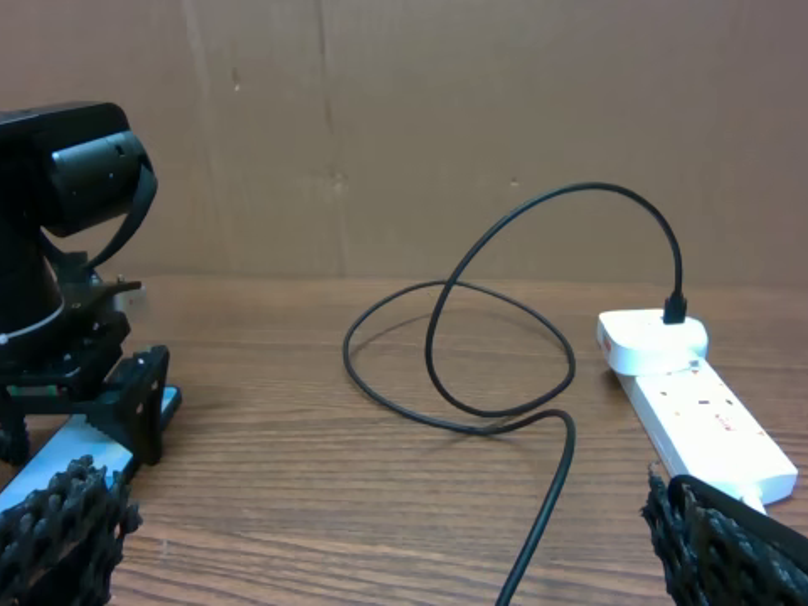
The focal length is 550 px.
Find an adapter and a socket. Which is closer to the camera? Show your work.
Adapter: at (652, 342), depth ≈ 38.7 cm
Socket: at (706, 419), depth ≈ 34.7 cm
Compare the depths: 34.7 < 38.7
Answer: socket
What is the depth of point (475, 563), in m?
0.292
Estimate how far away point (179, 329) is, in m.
0.553
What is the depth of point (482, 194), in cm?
58.3
